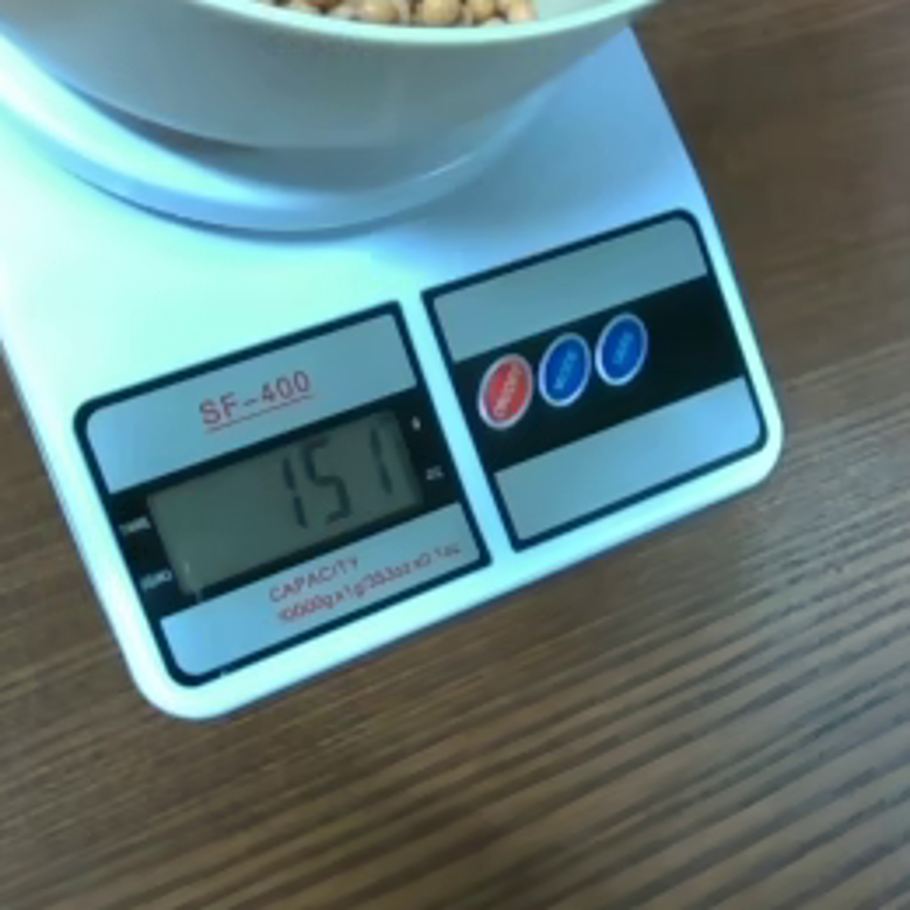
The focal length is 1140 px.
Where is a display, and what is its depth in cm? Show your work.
Position in the image: (327, 484)
Edges: (166, 546), (409, 455)
Apparent size = √((409 - 166)² + (546 - 455)²) = 259 px
Actual size ≈ 5.0 cm
Distance from the camera = focal length × actual size / apparent size = 1140 × 5.0 / 259 = 22.0 cm
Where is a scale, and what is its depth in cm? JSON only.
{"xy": [390, 376], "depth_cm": 22.4}
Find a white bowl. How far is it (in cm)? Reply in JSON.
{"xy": [243, 71], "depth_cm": 15.2}
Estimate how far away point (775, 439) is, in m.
0.252
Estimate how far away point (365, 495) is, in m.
0.222
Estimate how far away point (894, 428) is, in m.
0.278
